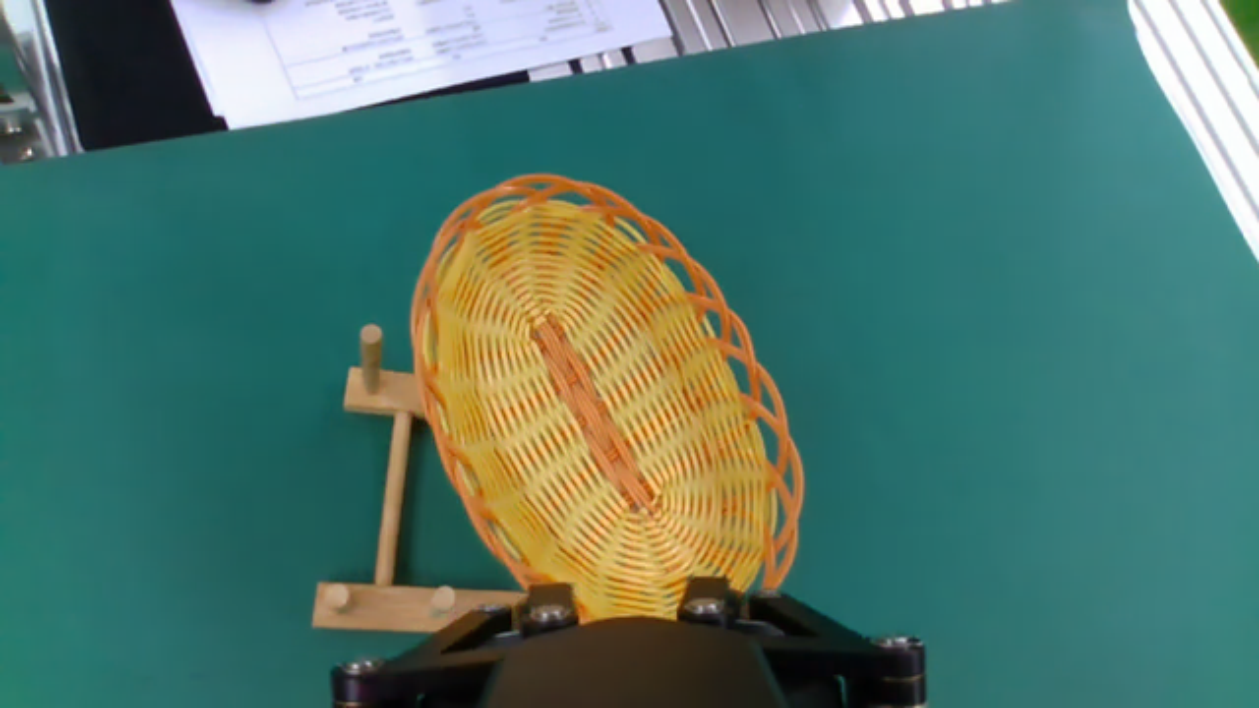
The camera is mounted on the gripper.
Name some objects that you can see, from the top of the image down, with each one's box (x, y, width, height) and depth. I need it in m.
1. white printed paper: [171, 0, 500, 128]; 0.544 m
2. wooden rack: [313, 324, 210, 309]; 0.460 m

